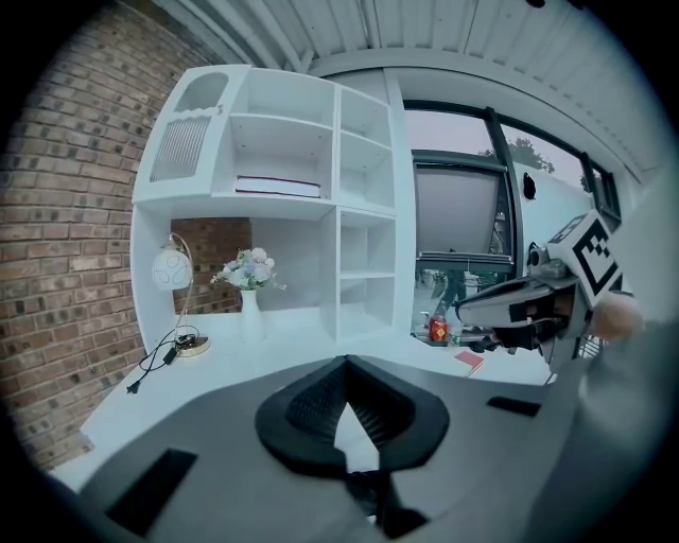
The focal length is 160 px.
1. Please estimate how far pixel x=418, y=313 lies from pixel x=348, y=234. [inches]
36.0 in
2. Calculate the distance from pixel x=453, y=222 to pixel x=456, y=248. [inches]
8.4 in
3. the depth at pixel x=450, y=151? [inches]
37.5 in
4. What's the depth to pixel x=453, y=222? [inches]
42.7 in
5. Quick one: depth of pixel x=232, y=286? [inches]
37.3 in
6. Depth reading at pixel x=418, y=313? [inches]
49.7 in
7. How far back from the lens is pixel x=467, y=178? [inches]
40.5 in
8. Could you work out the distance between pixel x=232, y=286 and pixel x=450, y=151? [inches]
75.9 in
